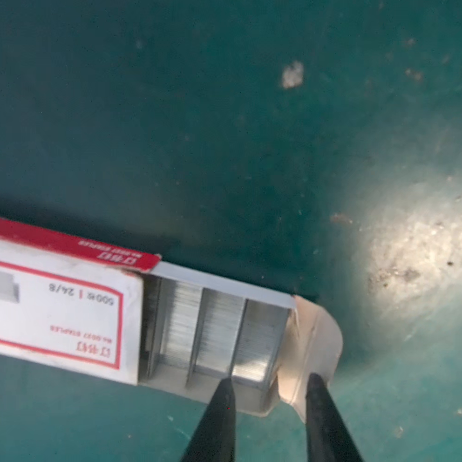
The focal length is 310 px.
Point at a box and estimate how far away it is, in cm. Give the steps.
Position in the image: (33, 294)
Edge pixels: (103, 377), (133, 250)
Apparent size = √((133 − 103)² + (377 − 250)²) = 130 px
Real size ≈ 4.1 cm
Depth = focal length × real size / apparent size = 310 × 4.1 / 130 = 9.8 cm
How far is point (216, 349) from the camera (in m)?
0.106
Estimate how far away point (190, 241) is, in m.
0.099
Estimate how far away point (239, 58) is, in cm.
8.3
